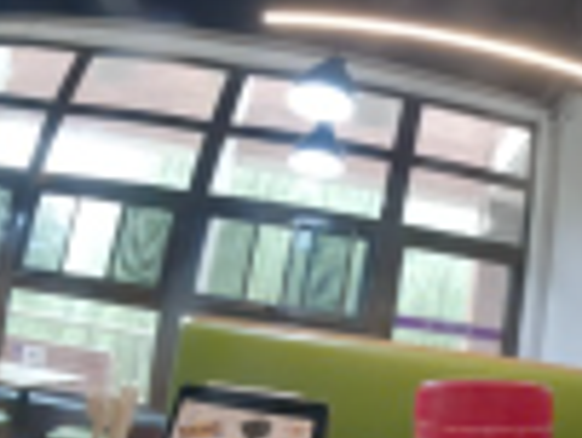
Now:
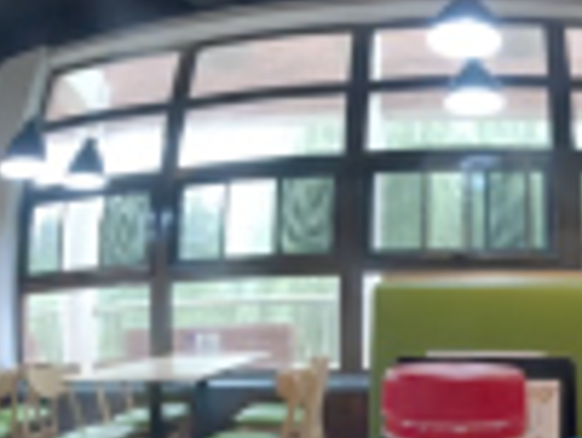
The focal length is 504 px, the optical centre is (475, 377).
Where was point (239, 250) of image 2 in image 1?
[75, 268]
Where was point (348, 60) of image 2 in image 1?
[216, 99]
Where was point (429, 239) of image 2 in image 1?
[249, 290]
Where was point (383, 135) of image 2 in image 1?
[229, 180]
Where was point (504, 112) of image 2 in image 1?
[343, 178]
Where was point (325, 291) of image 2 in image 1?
[145, 325]
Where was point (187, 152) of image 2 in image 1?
[54, 157]
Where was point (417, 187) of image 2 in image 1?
[248, 237]
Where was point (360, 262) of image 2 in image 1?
[181, 302]
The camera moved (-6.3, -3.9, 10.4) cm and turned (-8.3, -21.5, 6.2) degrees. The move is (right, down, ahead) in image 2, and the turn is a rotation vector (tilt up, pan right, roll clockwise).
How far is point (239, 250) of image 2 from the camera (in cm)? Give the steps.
Match in image 1: (75, 268)
Lens distortion: too large to triangulate
Estimated depth ≈ 293.5 cm
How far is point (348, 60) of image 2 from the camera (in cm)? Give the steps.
Match in image 1: (216, 99)
Lens distortion: too large to triangulate
Estimated depth ≈ 276.2 cm
